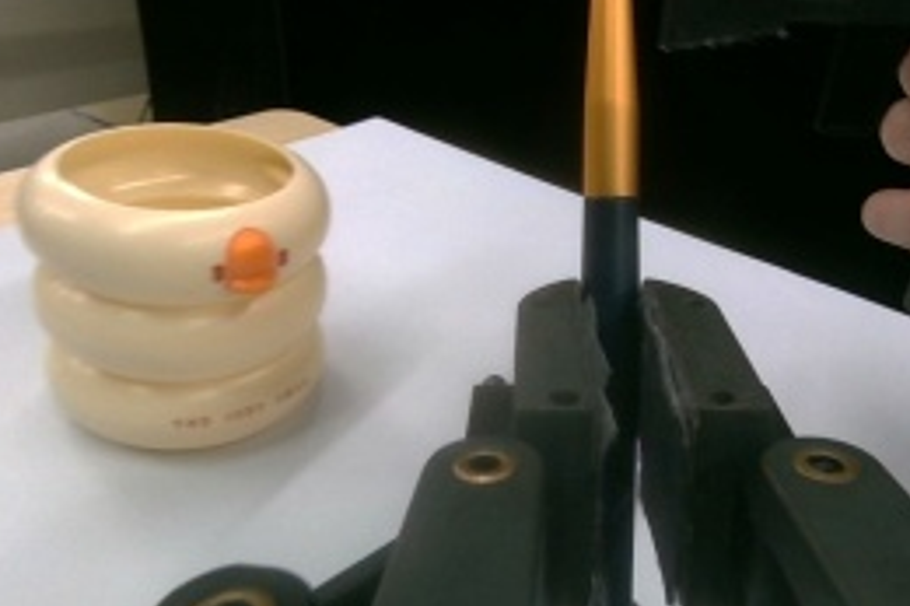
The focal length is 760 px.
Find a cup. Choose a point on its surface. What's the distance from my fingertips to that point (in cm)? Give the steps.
Where the fingertips would meet: at (608, 342), depth ≈ 11.2 cm
Cup: at (169, 299), depth ≈ 24.6 cm
Forward = object depth − fingertip depth = 24.6 − 11.2 = 13.4 cm
Right of the fingertips ≈ -13.0 cm
Down from the fingertips ≈ -0.6 cm
Total distance = √(forward² + right² + down²) = √(13.4² + (-13.0)² + (-0.6)²) = 18.7 cm
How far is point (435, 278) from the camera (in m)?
0.431
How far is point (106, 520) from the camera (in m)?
0.252
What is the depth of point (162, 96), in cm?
134.1
